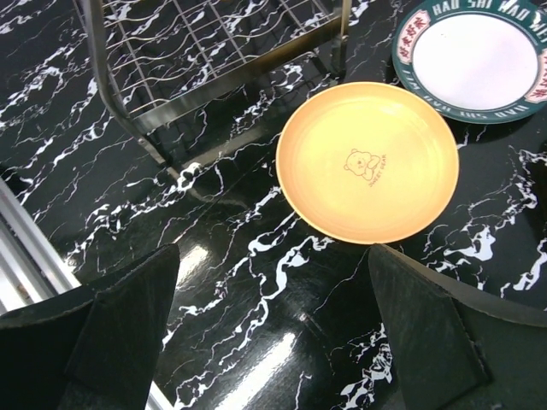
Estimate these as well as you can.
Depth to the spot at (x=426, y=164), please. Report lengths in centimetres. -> 38.2 centimetres
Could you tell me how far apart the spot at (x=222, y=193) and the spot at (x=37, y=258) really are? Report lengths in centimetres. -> 24.6 centimetres
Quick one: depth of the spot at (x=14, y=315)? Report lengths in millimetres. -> 73 millimetres
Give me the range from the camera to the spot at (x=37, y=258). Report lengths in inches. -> 16.3 inches
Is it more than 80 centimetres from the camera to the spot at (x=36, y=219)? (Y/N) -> N
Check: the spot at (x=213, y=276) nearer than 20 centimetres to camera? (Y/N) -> N
